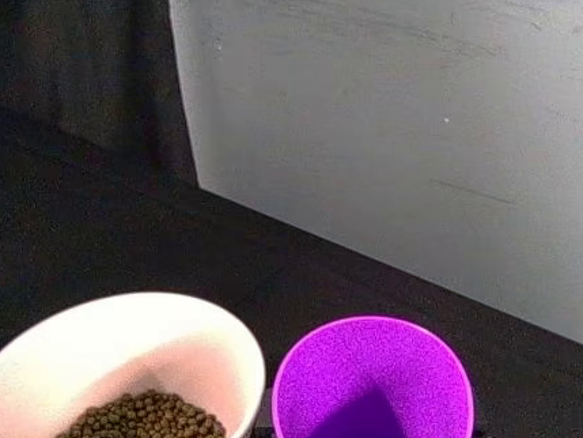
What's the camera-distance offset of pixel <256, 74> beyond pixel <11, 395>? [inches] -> It's 23.7 inches farther away.
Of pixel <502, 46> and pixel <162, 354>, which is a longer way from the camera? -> My answer is pixel <502, 46>.
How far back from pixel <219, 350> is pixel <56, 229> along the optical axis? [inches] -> By about 8.6 inches.
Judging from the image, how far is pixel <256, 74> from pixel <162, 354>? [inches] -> I'd say 25.3 inches.
